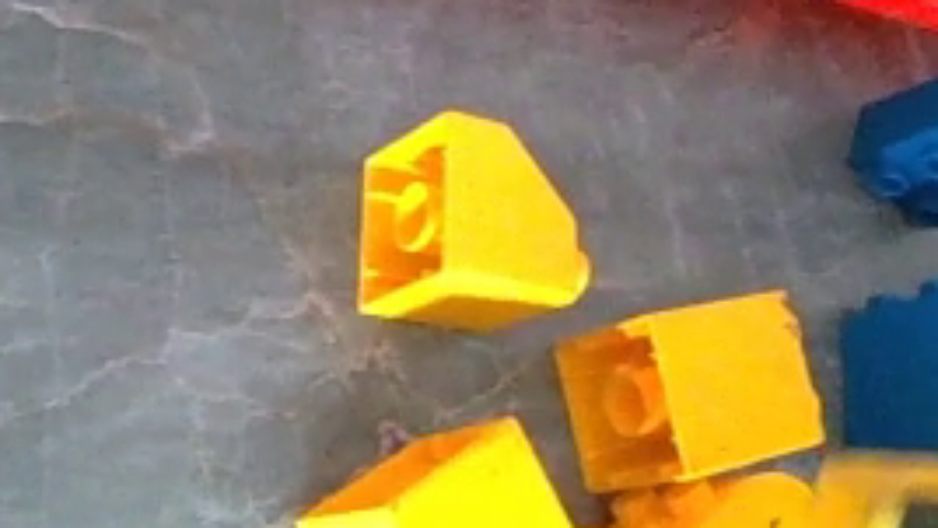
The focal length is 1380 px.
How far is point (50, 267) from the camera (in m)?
0.234
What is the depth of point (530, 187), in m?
0.254
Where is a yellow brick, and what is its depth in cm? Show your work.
Location: (684, 393)
Endpoints: (571, 421), (805, 363)
Size in pixels = sqrt((805 - 571)^2 + (421 - 363)^2) = 241 px
Physical size ≈ 4.9 cm
Distance from the camera = focal length * physical size / size in pixels = 1380 * 4.9 / 241 = 28.1 cm
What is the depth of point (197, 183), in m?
0.253
